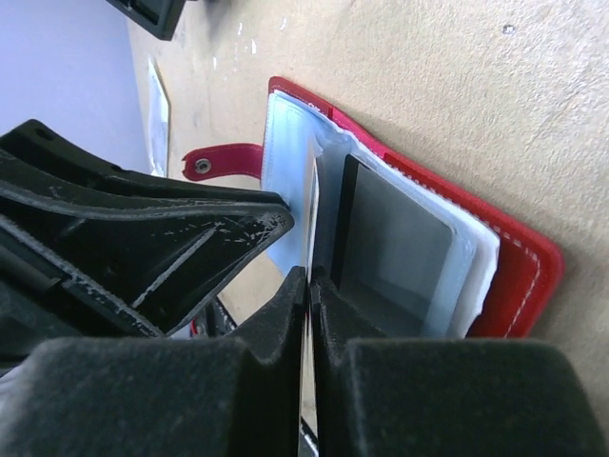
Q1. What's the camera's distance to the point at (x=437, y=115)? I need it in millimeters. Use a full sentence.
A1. The distance between the lens and the point at (x=437, y=115) is 111 mm.

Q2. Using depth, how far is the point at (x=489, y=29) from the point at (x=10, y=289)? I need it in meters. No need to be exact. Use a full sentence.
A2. The Euclidean distance from the point at (x=489, y=29) to the point at (x=10, y=289) measures 0.17 m.

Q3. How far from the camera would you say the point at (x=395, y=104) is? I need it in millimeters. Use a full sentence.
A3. The point at (x=395, y=104) sits 124 mm from the camera.

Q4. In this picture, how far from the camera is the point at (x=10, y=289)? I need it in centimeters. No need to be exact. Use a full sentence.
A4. In camera coordinates, the point at (x=10, y=289) has a depth of 13 cm.

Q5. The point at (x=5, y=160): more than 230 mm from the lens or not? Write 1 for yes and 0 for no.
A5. 0

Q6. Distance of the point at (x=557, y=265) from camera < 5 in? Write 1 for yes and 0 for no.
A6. 1

